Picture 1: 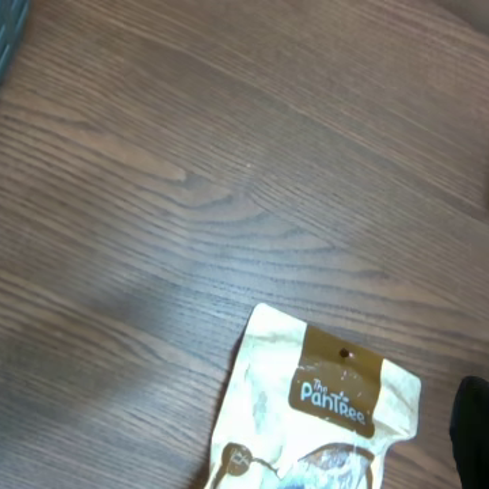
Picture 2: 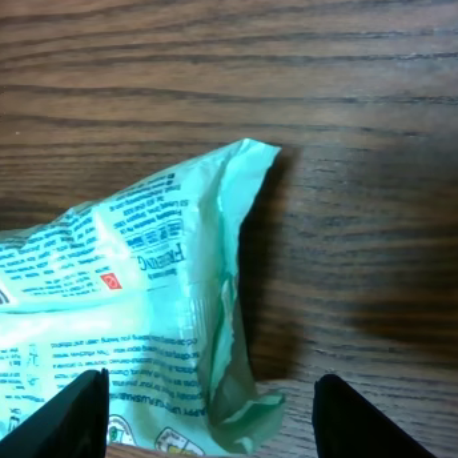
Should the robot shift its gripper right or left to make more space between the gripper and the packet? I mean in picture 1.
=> Left
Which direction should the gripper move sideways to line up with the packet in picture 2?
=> Left
